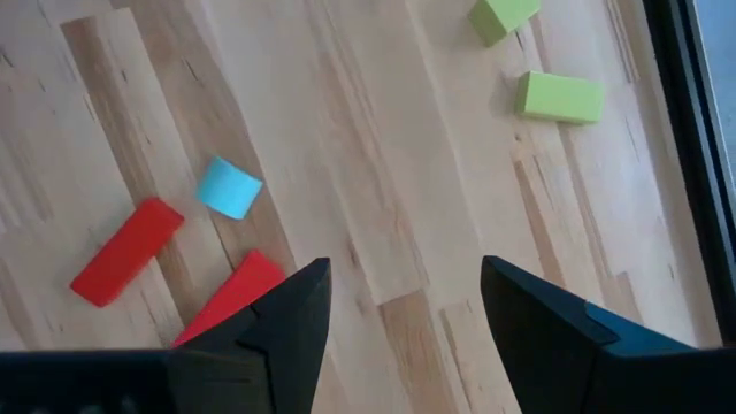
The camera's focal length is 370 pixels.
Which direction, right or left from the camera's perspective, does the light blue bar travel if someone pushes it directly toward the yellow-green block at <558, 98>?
right
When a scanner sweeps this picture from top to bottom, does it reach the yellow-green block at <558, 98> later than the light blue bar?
no
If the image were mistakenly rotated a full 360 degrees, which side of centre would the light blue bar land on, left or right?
left
